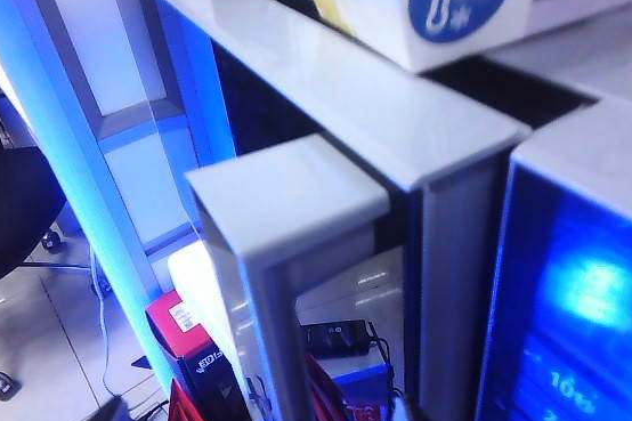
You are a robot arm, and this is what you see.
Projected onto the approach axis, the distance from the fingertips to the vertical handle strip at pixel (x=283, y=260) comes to 2.2 cm.
